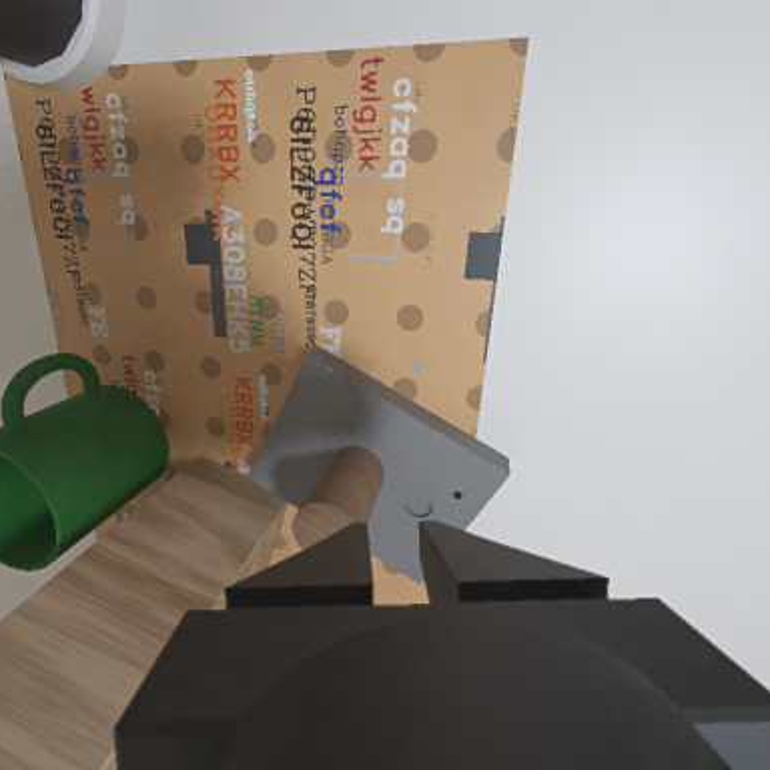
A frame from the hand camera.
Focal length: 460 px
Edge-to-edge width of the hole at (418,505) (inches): 0.6
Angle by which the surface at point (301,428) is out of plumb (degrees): 90
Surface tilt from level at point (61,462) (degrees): 90
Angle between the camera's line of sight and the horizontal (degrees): 68
